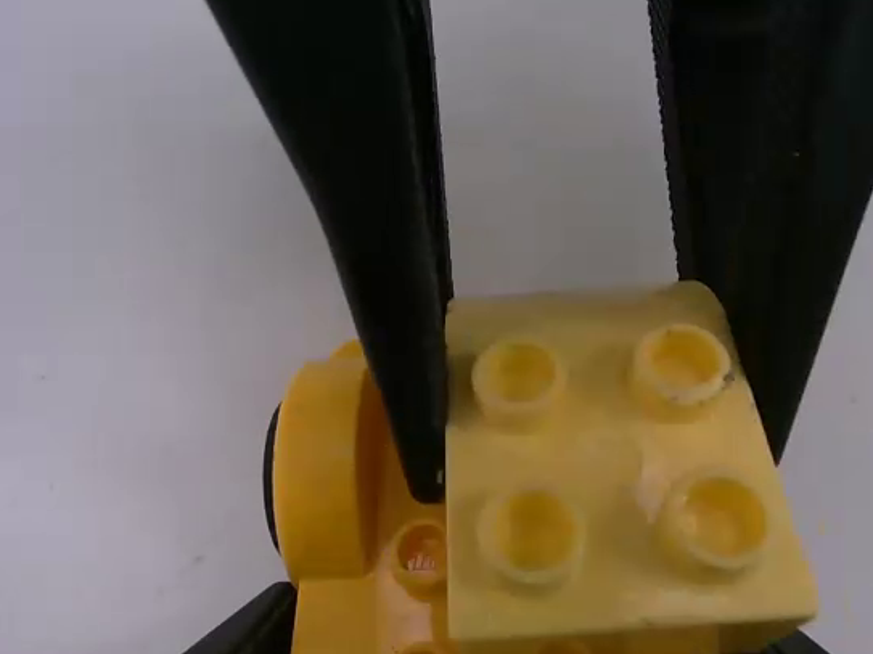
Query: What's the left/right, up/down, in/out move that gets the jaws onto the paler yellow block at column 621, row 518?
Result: right 11 mm; up 35 mm; back 22 mm
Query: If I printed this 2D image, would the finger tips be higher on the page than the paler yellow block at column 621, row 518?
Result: no
